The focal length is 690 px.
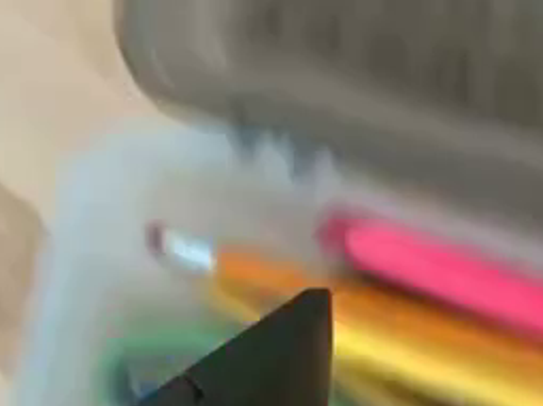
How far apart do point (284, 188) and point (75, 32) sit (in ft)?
0.244

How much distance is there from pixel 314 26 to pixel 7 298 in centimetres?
12.1

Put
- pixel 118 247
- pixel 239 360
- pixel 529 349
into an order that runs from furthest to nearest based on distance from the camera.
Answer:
pixel 118 247, pixel 529 349, pixel 239 360

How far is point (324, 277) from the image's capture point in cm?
18.6

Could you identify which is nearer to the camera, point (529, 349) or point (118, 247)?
point (529, 349)

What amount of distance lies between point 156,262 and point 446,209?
0.082 meters

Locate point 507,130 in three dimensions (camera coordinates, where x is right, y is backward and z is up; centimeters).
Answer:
(5.9, -16.6, 1.8)

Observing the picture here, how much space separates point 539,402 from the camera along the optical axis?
0.158 m

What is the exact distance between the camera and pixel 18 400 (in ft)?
0.725

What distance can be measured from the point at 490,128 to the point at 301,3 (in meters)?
0.060

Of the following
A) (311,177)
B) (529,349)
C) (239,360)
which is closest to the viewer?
(239,360)

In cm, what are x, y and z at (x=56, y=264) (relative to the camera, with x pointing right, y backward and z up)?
(-6.0, -21.3, -1.8)

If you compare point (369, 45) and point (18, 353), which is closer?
point (369, 45)

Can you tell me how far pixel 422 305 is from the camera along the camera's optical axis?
6.89 inches

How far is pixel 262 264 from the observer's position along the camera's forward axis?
0.191 m

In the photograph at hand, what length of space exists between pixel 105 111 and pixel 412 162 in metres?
0.088

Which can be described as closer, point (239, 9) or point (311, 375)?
point (311, 375)

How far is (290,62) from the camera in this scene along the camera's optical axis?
0.185m

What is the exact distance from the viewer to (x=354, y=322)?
0.569 ft

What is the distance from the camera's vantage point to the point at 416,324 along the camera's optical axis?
0.172 meters

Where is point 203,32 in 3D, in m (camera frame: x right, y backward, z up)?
(-0.017, -0.193, 0.046)

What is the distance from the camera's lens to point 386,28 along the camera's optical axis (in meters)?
0.175

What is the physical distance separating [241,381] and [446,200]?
11.0 centimetres
